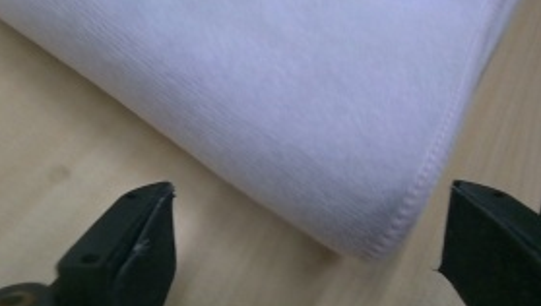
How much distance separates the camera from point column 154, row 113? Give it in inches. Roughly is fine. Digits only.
5
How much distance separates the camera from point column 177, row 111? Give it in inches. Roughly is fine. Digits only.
5
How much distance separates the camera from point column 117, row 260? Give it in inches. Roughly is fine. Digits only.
3
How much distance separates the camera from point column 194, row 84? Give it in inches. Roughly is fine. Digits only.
5
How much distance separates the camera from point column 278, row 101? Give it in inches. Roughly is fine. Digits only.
4
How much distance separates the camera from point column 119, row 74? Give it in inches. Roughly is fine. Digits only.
5
